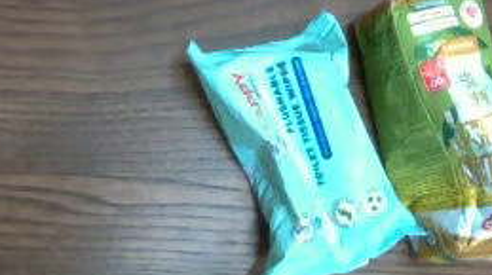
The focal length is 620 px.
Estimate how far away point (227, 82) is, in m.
0.282
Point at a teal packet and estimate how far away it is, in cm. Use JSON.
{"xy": [339, 219], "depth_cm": 28.6}
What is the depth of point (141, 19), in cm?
30.8
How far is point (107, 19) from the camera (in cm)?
30.3
